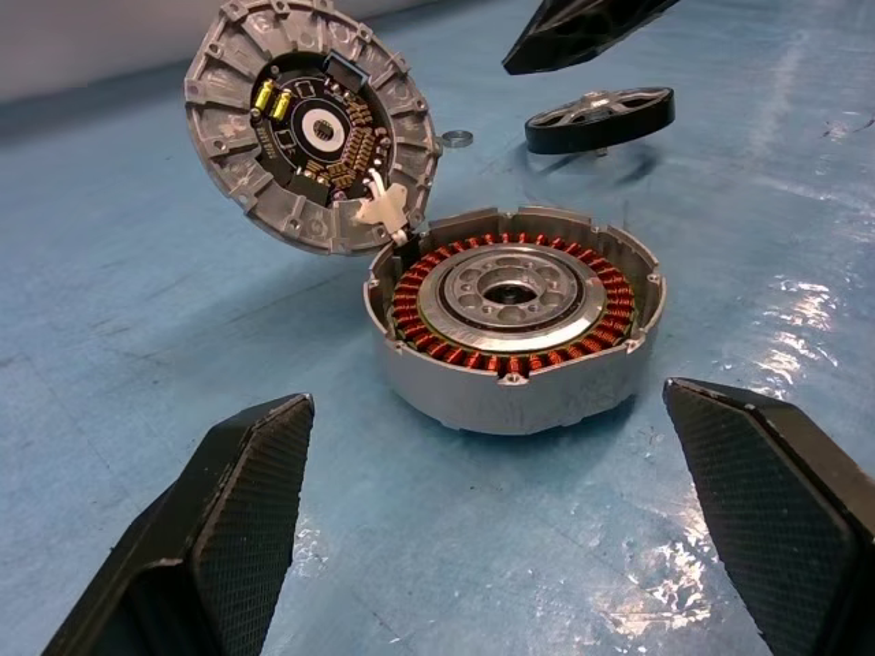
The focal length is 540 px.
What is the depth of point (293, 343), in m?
0.201
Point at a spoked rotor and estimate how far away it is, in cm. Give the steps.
Position in the image: (600, 118)
Endpoints: (525, 134), (675, 104)
Size in the image = sqrt((675 - 525)^2 + (134 - 104)^2) = 153 px
True size ≈ 7.9 cm
Depth = focal length * true size / size in the image = 540 * 7.9 / 153 = 27.9 cm
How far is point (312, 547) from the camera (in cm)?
14.0
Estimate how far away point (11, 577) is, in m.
0.138
